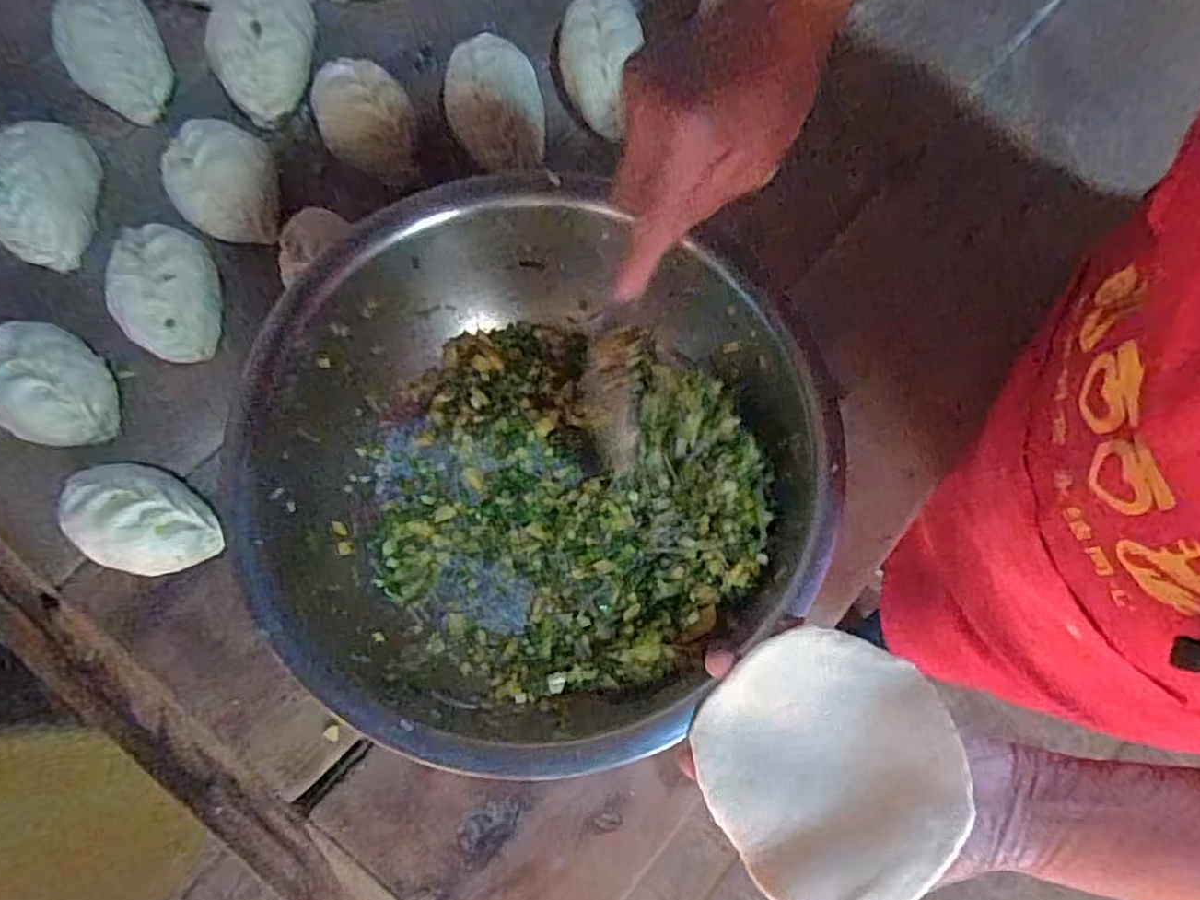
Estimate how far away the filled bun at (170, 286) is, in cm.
48.0
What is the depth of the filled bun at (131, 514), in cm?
44.8
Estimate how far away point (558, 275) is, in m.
0.384
